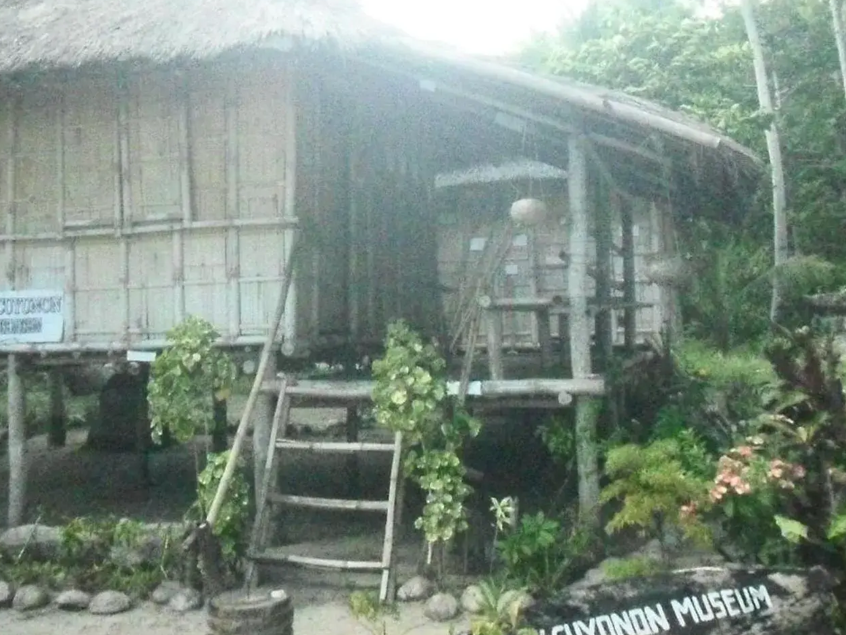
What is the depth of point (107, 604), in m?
7.109
